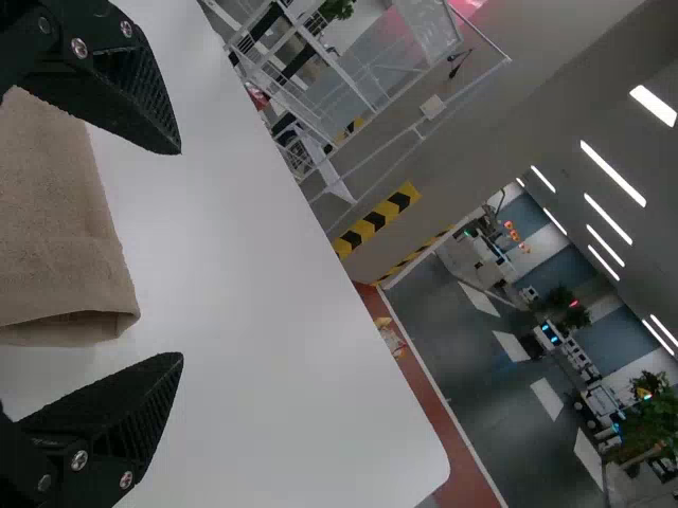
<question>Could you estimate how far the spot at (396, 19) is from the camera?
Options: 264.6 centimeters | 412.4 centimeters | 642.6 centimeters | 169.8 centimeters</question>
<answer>264.6 centimeters</answer>
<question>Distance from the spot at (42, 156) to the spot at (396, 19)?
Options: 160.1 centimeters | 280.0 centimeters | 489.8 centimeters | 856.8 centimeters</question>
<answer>280.0 centimeters</answer>
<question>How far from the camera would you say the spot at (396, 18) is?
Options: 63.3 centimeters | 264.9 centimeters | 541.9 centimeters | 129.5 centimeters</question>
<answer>264.9 centimeters</answer>
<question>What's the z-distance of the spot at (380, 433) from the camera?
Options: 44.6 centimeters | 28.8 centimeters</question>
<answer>44.6 centimeters</answer>
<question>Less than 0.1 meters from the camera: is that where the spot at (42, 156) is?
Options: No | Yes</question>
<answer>No</answer>
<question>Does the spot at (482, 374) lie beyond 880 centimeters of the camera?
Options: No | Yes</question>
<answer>No</answer>
